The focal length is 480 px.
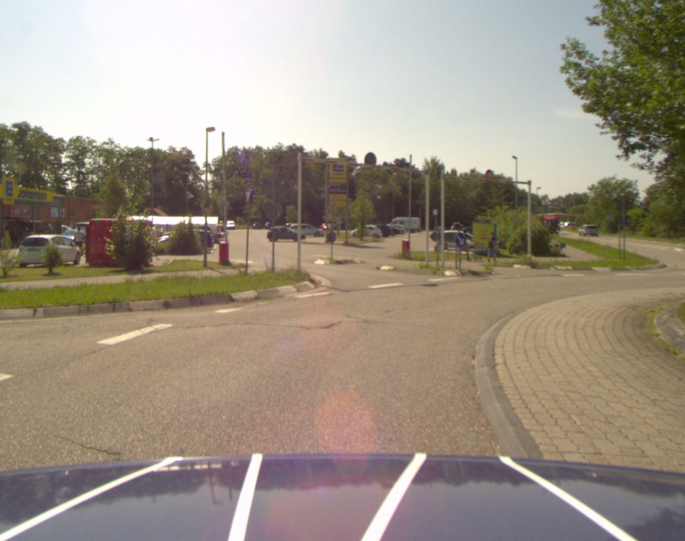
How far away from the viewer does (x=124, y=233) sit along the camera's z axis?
18.0 meters

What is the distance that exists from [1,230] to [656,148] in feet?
139

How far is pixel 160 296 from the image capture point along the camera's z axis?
10418 mm

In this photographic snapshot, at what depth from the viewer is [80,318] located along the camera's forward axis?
835 centimetres

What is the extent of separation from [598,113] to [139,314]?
449 inches

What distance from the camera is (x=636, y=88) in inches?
382

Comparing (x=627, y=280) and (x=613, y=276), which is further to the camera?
(x=613, y=276)

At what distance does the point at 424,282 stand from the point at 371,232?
4100cm

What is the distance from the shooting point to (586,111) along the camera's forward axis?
11487mm

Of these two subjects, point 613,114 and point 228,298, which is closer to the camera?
point 228,298

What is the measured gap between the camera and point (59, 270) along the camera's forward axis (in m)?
18.2

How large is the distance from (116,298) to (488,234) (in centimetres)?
2797

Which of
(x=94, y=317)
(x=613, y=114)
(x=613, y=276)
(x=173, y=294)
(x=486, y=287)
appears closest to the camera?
(x=94, y=317)

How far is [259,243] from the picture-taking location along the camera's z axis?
45947 millimetres

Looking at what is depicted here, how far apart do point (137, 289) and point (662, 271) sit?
75.3ft

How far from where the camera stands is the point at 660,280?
1942 centimetres

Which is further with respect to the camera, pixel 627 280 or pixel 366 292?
pixel 627 280

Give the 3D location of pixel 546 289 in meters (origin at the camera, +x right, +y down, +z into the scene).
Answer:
(5.56, 0.45, 15.27)

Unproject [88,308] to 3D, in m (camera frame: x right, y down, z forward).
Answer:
(-4.97, 0.76, 8.77)

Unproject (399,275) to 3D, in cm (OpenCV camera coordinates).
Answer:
(184, 10, 1871)

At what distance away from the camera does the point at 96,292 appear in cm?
1122

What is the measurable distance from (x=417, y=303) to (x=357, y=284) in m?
4.00

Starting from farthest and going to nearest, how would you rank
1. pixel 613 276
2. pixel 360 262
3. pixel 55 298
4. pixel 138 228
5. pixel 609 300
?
pixel 360 262 > pixel 613 276 > pixel 138 228 > pixel 609 300 > pixel 55 298
